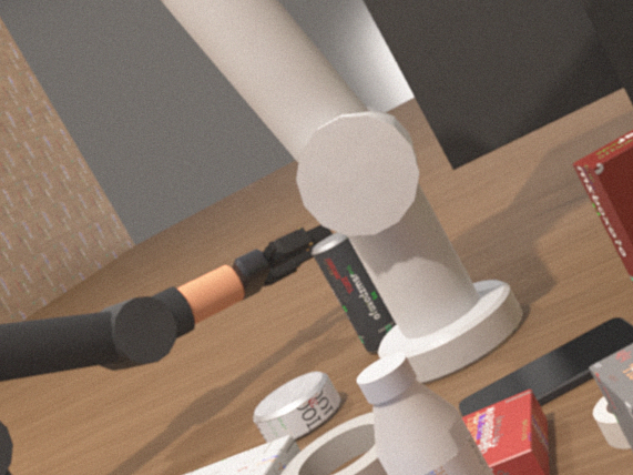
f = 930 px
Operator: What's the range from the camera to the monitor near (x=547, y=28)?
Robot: 114.9 cm
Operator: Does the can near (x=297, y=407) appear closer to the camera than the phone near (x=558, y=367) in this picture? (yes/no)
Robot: No
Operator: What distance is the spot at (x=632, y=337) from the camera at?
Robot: 69.0 cm
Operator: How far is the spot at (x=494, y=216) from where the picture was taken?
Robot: 134.4 cm
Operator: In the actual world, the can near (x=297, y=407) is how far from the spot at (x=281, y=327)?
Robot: 52.0 cm
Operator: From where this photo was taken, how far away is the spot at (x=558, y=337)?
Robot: 79.0 cm
